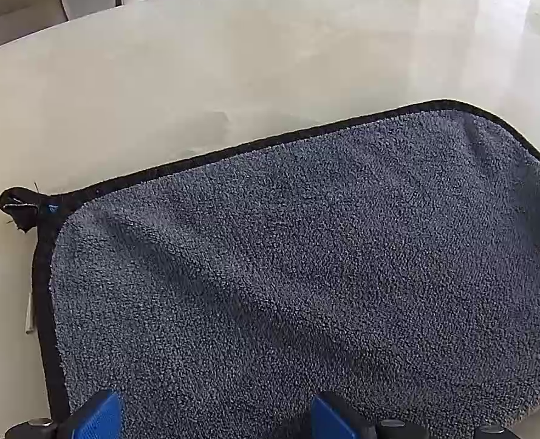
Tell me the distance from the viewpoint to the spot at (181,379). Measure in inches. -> Maybe 6.0 in.
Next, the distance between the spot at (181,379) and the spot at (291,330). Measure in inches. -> Straight line: 1.8 in.
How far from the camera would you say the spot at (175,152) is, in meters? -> It's 0.236 m away.
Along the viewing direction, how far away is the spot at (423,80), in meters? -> The depth is 0.288 m.
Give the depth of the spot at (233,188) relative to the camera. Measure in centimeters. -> 21.6 cm.
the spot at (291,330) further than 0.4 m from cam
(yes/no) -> No.
